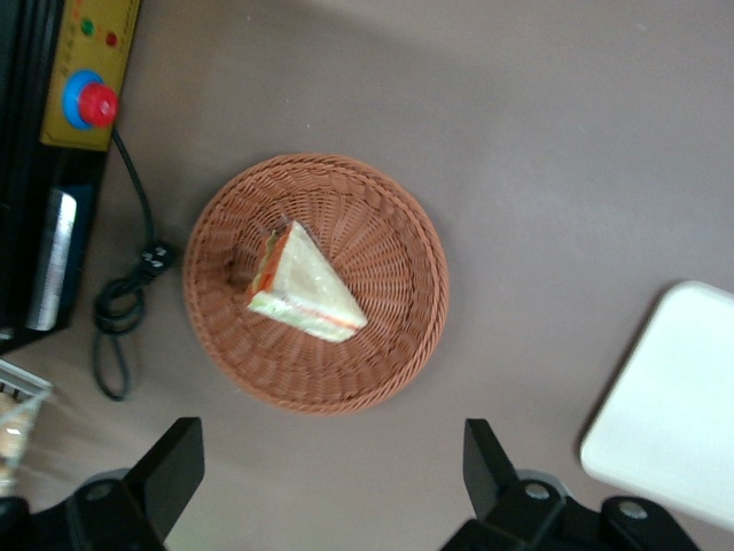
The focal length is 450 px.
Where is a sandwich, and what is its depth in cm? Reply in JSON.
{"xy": [302, 288], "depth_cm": 43.5}
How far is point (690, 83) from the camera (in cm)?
46.9
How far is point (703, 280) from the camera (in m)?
0.51
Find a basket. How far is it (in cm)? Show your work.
Pixel: (390, 379)
Edges: (184, 284), (447, 284)
Size in pixels = 447 - 184 = 263 px
Actual size ≈ 29.1 cm
Depth = focal length · actual size / size in pixels = 450 · 29.1 / 263 = 49.8 cm
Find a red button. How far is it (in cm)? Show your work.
Pixel: (90, 102)
Edges: (99, 84), (99, 127)
Size in pixels = 127 - 84 = 43 px
Actual size ≈ 4.2 cm
Depth = focal length · actual size / size in pixels = 450 · 4.2 / 43 = 44.0 cm
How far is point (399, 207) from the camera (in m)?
0.46
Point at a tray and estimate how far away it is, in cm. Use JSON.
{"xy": [676, 402], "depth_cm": 54.1}
